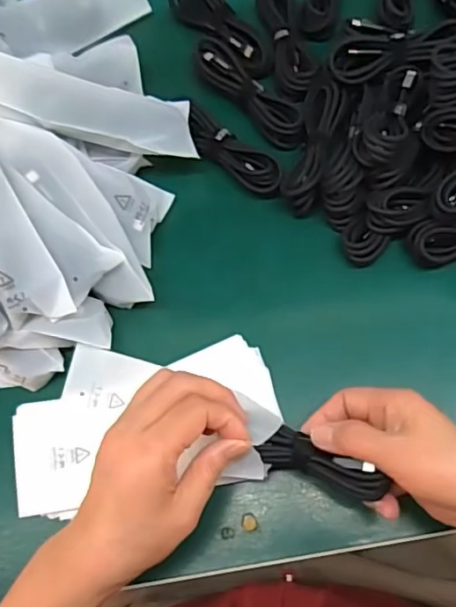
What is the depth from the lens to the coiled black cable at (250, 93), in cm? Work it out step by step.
Edge pixels: (198, 44), (302, 141)
True size parallel to the image plane ≈ 11.5 cm
Apparent size = √((302 − 198)² + (141 − 44)²) = 142 px
Focal length ≈ 550 px
Depth = focal length × true size ÷ apparent size = 550 × 11.5 ÷ 142 = 44.5 cm
